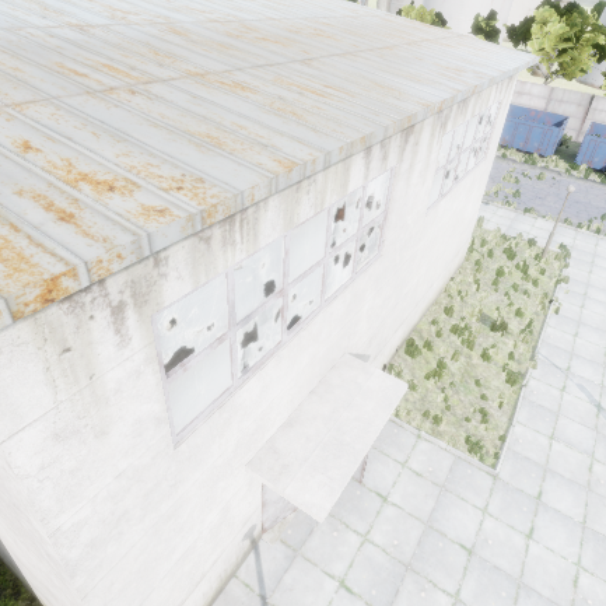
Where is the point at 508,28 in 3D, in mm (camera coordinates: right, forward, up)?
(18539, 36774, 24695)

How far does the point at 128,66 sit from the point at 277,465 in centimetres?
646

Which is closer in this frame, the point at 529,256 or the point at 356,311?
the point at 356,311

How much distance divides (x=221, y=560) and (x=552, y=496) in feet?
25.0

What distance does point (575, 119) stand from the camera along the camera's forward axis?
3315cm

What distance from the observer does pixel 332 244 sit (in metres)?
19.0

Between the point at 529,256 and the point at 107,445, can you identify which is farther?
the point at 529,256

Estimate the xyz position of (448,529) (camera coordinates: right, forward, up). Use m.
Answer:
(3.21, 9.95, -4.88)

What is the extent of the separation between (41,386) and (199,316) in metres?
11.3

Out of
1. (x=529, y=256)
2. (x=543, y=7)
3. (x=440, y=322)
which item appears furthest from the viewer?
(x=543, y=7)

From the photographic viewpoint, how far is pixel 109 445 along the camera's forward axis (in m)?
4.70

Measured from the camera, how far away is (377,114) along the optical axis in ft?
20.9

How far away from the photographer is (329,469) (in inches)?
300

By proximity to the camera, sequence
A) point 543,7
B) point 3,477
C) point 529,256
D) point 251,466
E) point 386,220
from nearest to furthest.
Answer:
point 3,477, point 251,466, point 386,220, point 529,256, point 543,7

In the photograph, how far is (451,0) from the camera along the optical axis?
58.3 m

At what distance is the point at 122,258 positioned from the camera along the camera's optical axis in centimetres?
331

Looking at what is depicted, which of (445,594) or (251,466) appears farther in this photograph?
(445,594)

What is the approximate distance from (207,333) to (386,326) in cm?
575

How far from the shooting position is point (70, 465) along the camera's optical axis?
4370mm

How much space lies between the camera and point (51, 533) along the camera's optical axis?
454 centimetres

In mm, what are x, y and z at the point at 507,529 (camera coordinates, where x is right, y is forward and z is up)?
(4541, 9965, -4947)

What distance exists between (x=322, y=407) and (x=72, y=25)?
7857 mm

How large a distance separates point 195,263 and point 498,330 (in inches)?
517
